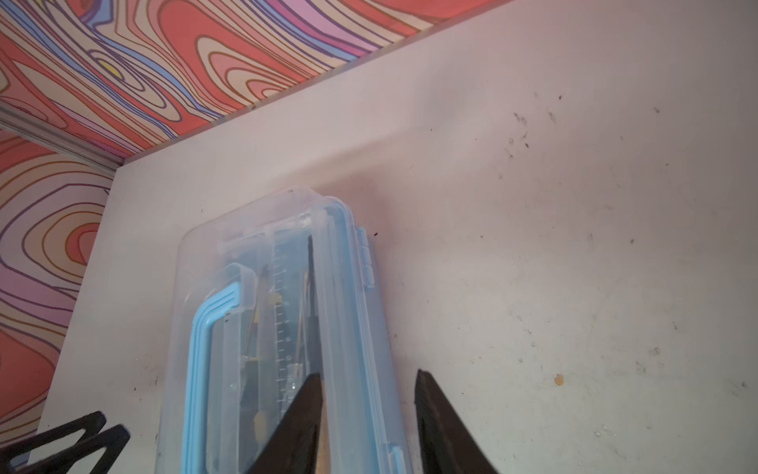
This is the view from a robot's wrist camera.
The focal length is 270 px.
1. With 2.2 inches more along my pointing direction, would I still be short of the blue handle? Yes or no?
yes
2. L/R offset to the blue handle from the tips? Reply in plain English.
4.1 inches to the left or so.
